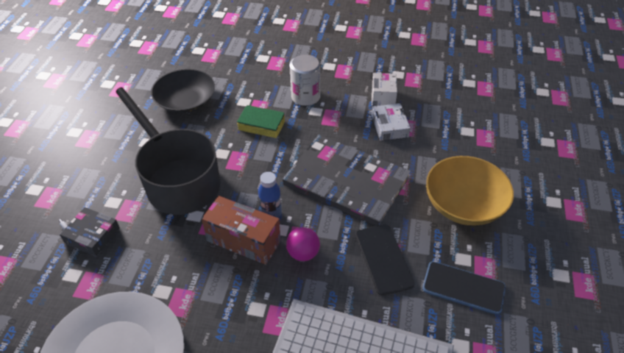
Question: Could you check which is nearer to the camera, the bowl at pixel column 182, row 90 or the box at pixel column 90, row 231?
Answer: When the bowl at pixel column 182, row 90 and the box at pixel column 90, row 231 are compared by distance to the camera, the closer is the box.

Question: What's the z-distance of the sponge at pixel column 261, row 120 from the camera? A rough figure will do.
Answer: Measured from the camera, the sponge at pixel column 261, row 120 is 1.4 m away.

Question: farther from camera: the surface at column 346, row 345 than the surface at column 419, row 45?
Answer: No

